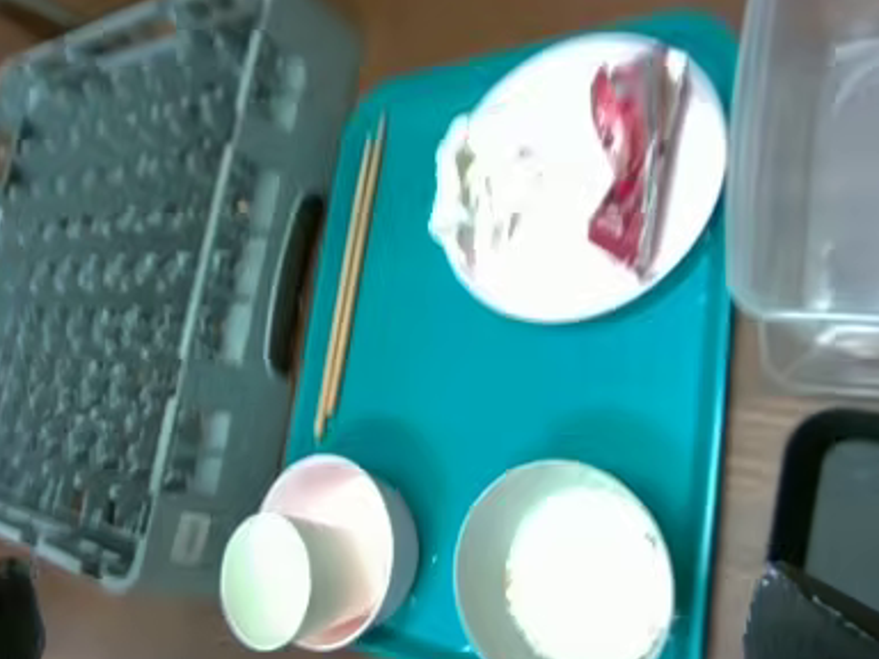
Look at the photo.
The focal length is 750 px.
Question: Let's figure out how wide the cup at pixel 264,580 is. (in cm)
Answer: About 8.8 cm

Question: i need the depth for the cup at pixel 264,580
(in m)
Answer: About 0.439 m

